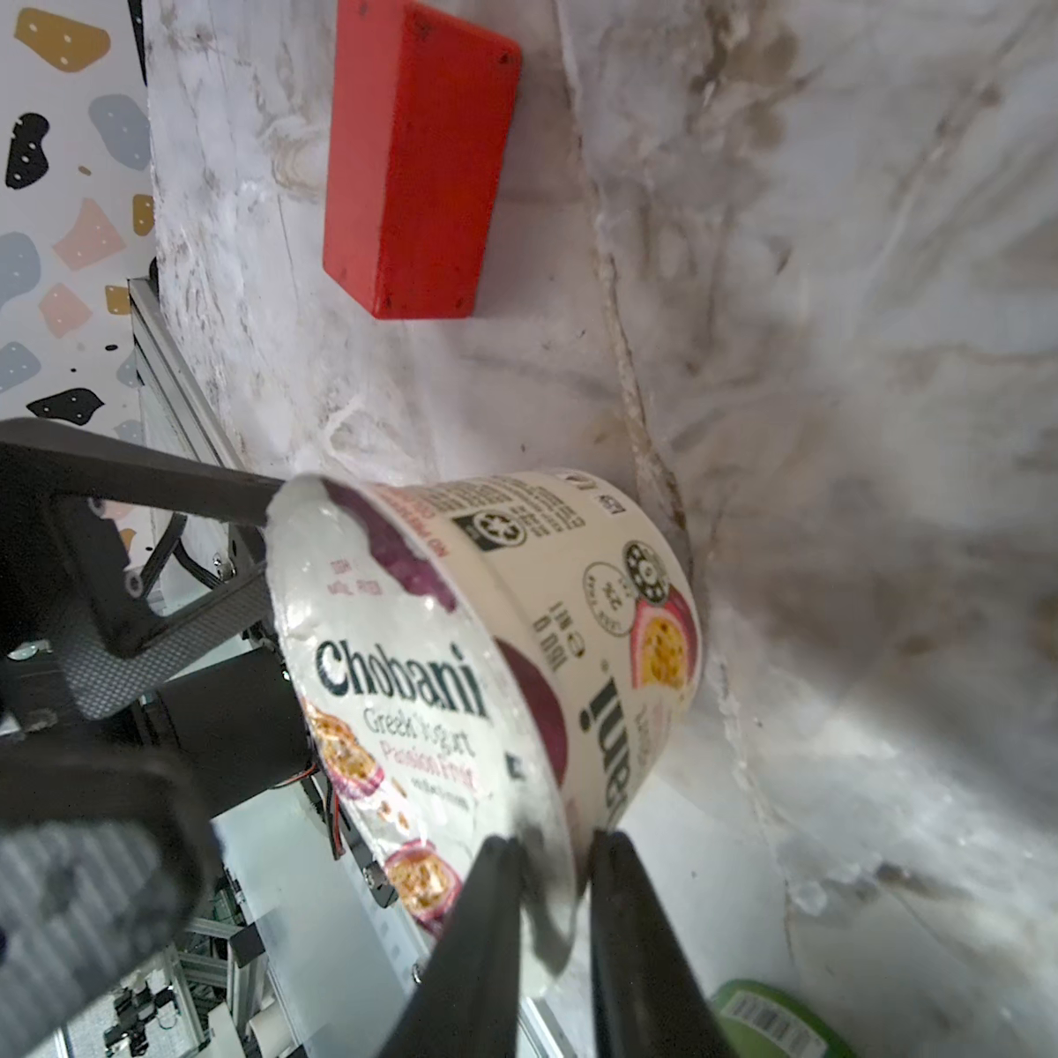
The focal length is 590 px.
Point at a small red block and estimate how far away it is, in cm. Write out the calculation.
Position in the image: (423, 165)
Edges: (329, 155), (501, 166)
Apparent size = √((501 - 329)² + (166 - 155)²) = 172 px
Physical size ≈ 3.9 cm
Distance = focal length × physical size / apparent size = 590 × 3.9 / 172 = 13.4 cm
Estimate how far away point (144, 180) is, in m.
0.39
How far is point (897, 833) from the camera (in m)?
0.11
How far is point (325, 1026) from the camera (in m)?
0.47
